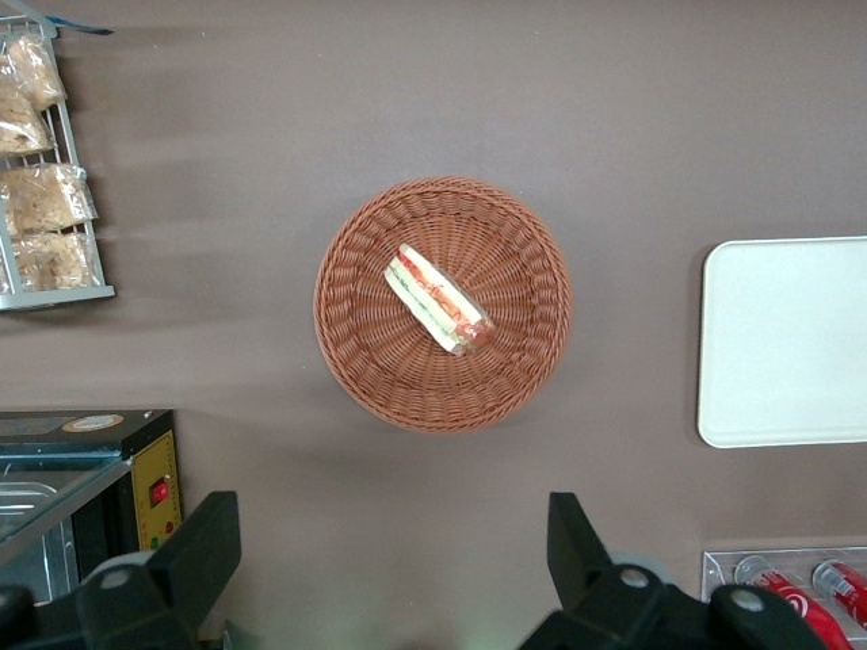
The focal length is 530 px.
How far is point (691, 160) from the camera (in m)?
0.602
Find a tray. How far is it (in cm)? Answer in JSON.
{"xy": [783, 312], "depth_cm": 62.8}
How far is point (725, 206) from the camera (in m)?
0.611
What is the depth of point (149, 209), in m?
0.598
